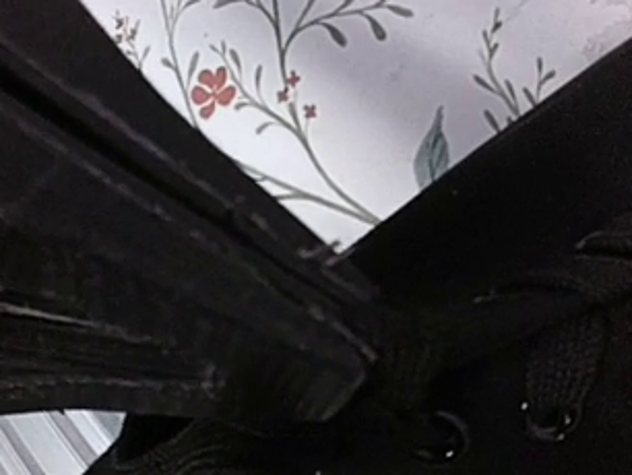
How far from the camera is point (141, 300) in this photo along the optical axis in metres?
0.062

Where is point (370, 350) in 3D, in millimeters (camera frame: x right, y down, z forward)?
(6, 12, 72)

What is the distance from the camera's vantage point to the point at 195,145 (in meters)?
0.069

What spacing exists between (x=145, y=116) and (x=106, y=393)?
33 millimetres

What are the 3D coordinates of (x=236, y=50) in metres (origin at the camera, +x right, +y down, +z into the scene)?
(-0.023, -0.054, 0.199)

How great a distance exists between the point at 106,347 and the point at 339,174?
0.107 meters

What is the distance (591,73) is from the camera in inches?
4.46

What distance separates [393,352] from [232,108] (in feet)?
0.436

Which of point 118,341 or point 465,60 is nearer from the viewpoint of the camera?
point 118,341

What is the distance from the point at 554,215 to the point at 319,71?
0.313 ft

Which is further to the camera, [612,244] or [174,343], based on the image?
[612,244]

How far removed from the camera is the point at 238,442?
0.084 meters

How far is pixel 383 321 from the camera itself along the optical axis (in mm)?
78

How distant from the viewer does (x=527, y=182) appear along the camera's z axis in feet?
0.361

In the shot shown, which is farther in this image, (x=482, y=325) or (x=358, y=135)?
(x=358, y=135)

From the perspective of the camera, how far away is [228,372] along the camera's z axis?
72 mm

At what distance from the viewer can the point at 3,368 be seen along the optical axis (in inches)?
3.12

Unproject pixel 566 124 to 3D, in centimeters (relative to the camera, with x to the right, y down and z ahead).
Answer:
(4.1, -1.9, 11.0)

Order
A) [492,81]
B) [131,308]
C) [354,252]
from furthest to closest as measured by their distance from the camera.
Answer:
1. [492,81]
2. [354,252]
3. [131,308]

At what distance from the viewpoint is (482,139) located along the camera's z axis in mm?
158

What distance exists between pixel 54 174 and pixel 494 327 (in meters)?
0.059

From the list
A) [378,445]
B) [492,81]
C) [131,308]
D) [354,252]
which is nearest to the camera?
[131,308]

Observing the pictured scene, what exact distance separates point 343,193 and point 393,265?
60 mm
